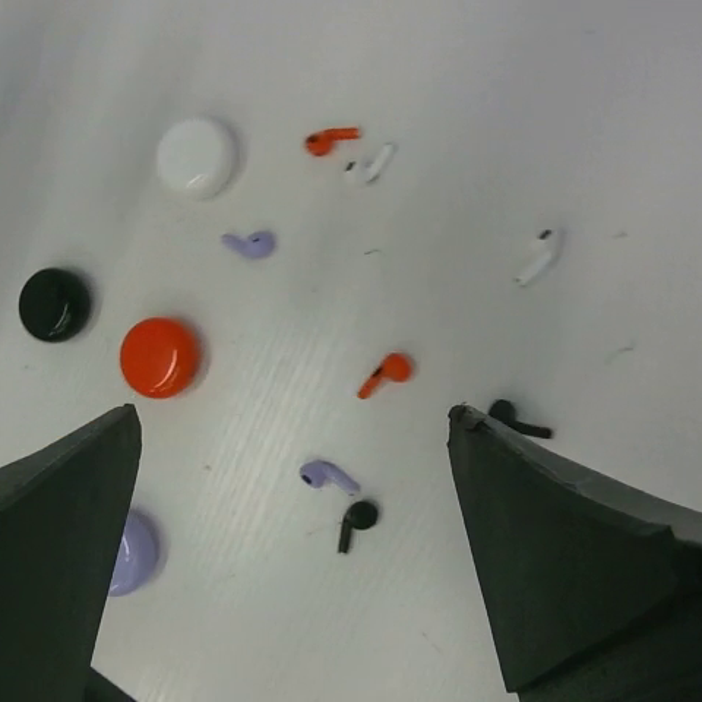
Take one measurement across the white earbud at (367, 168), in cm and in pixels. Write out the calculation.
Actual size ≈ 3.0 cm
Opposite edges: (347, 179), (393, 155)
Size in pixels = √((393 - 347)² + (179 - 155)²) = 52 px
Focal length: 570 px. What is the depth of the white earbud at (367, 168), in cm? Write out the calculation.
Depth = focal length · actual size / size in pixels = 570 · 3.0 / 52 = 32.9 cm
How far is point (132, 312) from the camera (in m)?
0.363
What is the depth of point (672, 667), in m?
0.065
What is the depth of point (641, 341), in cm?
27.7
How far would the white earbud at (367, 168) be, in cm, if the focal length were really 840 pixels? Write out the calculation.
Depth = focal length · actual size / size in pixels = 840 · 3.0 / 52 = 48.5 cm
